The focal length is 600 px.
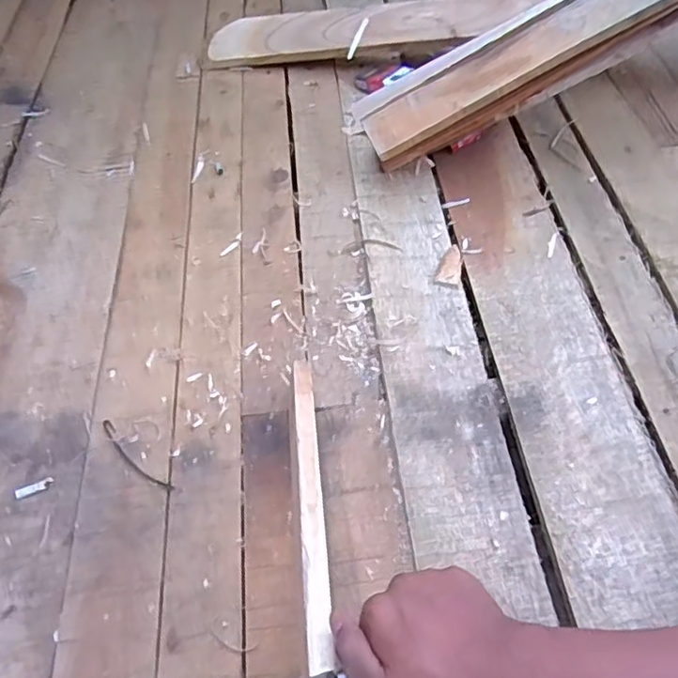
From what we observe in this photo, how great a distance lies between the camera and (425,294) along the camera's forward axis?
0.733 m

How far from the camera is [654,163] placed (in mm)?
827

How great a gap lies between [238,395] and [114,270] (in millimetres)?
279

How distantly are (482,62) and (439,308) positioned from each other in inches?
13.60

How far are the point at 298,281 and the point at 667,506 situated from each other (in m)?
0.474

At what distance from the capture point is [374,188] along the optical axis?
2.814 ft

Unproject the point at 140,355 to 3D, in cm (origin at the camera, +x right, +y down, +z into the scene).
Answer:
(-23.7, 2.0, 71.7)

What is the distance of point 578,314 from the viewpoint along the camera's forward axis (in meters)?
0.718

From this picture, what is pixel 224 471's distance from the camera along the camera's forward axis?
62.3 centimetres

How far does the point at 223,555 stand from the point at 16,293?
1.554 ft

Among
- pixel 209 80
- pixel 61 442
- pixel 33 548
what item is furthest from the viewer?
pixel 209 80

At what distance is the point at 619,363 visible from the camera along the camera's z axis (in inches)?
26.46

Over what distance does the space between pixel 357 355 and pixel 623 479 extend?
0.302m

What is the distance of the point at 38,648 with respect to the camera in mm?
541

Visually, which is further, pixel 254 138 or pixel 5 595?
pixel 254 138

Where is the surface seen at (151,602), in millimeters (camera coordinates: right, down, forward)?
(-172, 243, 553)

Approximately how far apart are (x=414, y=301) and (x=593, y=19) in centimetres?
41.2

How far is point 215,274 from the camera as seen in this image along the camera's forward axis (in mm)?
783

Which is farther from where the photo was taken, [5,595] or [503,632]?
[5,595]

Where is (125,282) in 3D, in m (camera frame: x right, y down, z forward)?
(-0.282, -0.075, 0.792)

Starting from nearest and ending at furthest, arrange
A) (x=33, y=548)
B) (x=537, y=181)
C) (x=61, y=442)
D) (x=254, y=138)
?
(x=33, y=548) < (x=61, y=442) < (x=537, y=181) < (x=254, y=138)

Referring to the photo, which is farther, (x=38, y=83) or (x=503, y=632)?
(x=38, y=83)

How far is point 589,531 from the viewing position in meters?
0.567
